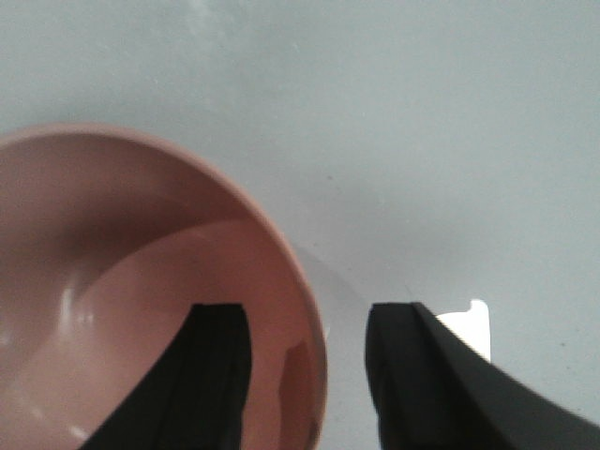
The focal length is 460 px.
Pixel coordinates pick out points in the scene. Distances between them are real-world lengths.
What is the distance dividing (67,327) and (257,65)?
125 millimetres

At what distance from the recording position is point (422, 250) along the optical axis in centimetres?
18.3

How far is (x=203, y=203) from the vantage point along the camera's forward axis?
0.17 metres

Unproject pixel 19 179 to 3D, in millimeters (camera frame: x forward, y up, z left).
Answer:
(149, 11, 89)

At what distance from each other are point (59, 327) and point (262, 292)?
7.9 centimetres

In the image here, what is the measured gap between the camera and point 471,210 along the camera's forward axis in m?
0.18

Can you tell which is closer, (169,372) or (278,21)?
(169,372)

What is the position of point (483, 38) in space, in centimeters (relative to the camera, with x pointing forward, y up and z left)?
(17.7, 6.7, -7.1)

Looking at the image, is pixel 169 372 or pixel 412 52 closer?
pixel 169 372

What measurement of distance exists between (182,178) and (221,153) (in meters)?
0.03

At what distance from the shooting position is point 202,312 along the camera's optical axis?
0.345ft

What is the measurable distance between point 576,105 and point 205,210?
0.14m

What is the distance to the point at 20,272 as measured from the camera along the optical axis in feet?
0.55

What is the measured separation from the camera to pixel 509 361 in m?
0.18

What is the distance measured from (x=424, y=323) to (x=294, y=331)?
0.220 ft

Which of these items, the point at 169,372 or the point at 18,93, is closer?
the point at 169,372

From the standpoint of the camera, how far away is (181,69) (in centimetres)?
18.1

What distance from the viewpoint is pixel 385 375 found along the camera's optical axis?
90mm

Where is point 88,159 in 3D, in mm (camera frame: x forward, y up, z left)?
(154, 18, 69)

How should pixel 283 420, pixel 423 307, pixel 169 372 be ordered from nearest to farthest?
pixel 169 372, pixel 423 307, pixel 283 420

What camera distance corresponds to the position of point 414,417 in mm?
76

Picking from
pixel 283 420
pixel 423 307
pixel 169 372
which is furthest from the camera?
pixel 283 420

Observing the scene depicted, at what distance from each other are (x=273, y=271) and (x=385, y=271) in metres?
0.05
